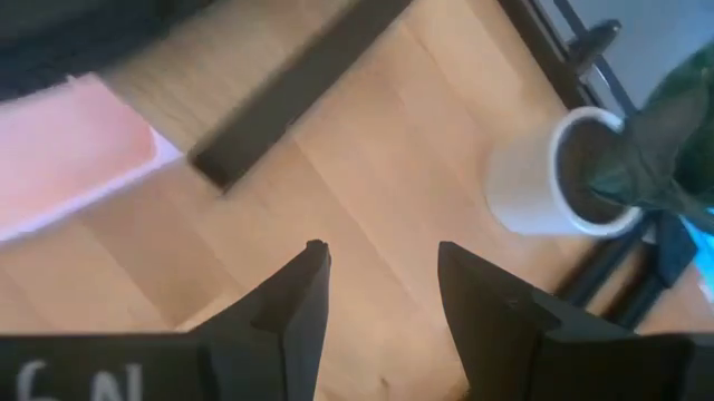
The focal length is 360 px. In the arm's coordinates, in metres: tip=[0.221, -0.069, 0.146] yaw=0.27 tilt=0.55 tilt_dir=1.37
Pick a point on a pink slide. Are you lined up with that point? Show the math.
Pink slide: pixel (80, 146)
Spot straight below the gripper: (312, 250)
Error right in the image ≈ -0.145 m
Error up in the image ≈ 0.063 m
Image right, in the arm's axes = (cos(yaw), sin(yaw)) = (cos(0.27), sin(0.27)) = (0.964, 0.267)
Image up, in the arm's axes = (-sin(yaw), cos(yaw)) = (-0.267, 0.964)
Move = error right × image right + error up × image up = -0.145 × (0.964, 0.267) + 0.063 × (-0.267, 0.964) = (-0.157, 0.022) m
Goal = tip + move = (0.221, -0.069) + (-0.157, 0.022) = (0.064, -0.047) m
Distance to move = √((-0.157)² + 0.022²) = 0.159 m
Lined up (within 0.02 m)? 0.159 ≥ 0.02, so no
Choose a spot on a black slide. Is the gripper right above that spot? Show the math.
Black slide: pixel (95, 27)
Spot straight below the gripper: (312, 250)
Error right in the image ≈ -0.140 m
Error up in the image ≈ 0.135 m
Image right, in the arm's axes = (cos(yaw), sin(yaw)) = (cos(0.27), sin(0.27)) = (0.964, 0.267)
Image up, in the arm's axes = (-sin(yaw), cos(yaw)) = (-0.267, 0.964)
Move = error right × image right + error up × image up = -0.140 × (0.964, 0.267) + 0.135 × (-0.267, 0.964) = (-0.171, 0.093) m
Goal = tip + move = (0.221, -0.069) + (-0.171, 0.093) = (0.050, 0.024) m
Distance to move = √((-0.171)² + 0.093²) = 0.195 m
Lined up (within 0.02 m)? 0.195 ≥ 0.02, so no
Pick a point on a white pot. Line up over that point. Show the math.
White pot: pixel (531, 209)
Spot straight below the gripper: (312, 250)
Error right in the image ≈ 0.171 m
Error up in the image ≈ 0.032 m
Image right, in the arm's axes = (cos(yaw), sin(yaw)) = (cos(0.27), sin(0.27)) = (0.964, 0.267)
Image up, in the arm's axes = (-sin(yaw), cos(yaw)) = (-0.267, 0.964)
Move = error right × image right + error up × image up = 0.171 × (0.964, 0.267) + 0.032 × (-0.267, 0.964) = (0.156, 0.077) m
Goal = tip + move = (0.221, -0.069) + (0.156, 0.077) = (0.377, 0.008) m
Distance to move = √(0.156² + 0.077²) = 0.174 m
Lined up before moving (within 0.02 m)? 0.174 ≥ 0.02, so no
